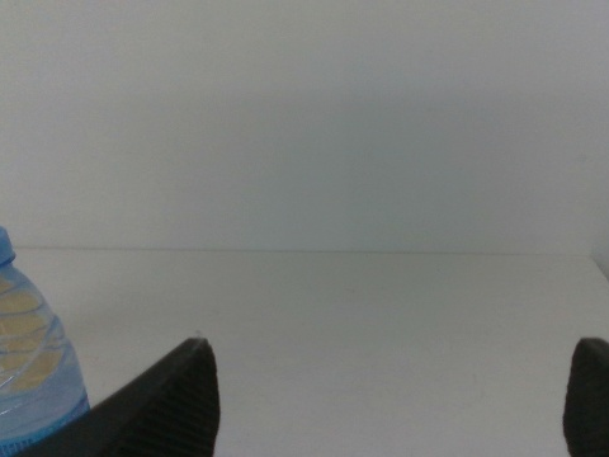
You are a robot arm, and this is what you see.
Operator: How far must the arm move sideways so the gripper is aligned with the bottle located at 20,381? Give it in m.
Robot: left: 0.171 m
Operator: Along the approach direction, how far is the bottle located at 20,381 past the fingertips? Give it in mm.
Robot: 133 mm
